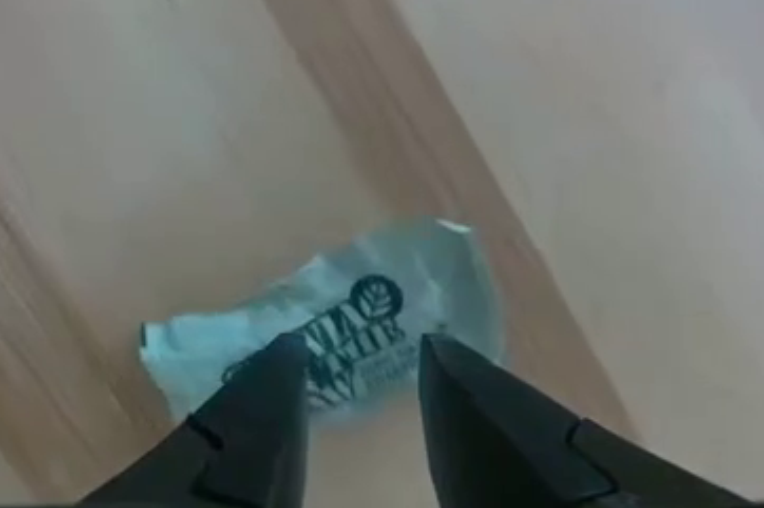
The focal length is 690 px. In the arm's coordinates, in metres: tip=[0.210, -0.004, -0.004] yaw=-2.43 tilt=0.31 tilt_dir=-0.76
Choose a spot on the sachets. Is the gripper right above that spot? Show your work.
Sachets: pixel (338, 334)
Spot straight below the gripper: (378, 364)
Error right in the image: about -0.007 m
Error up in the image: about 0.004 m
Image right, in the arm's axes = (cos(yaw), sin(yaw)) = (cos(-2.43), sin(-2.43)) = (-0.757, -0.653)
Image up, in the arm's axes = (-sin(yaw), cos(yaw)) = (0.653, -0.757)
Move = error right * image right + error up * image up = -0.007 * (-0.757, -0.653) + 0.004 * (0.653, -0.757) = (0.008, 0.002) m
Goal = tip + move = (0.210, -0.004) + (0.008, 0.002) = (0.218, -0.002) m
Length of the move = sqrt(0.008^2 + 0.002^2) = 0.008 m
Lined up (within 0.02 m)? 0.008 < 0.02, so yes
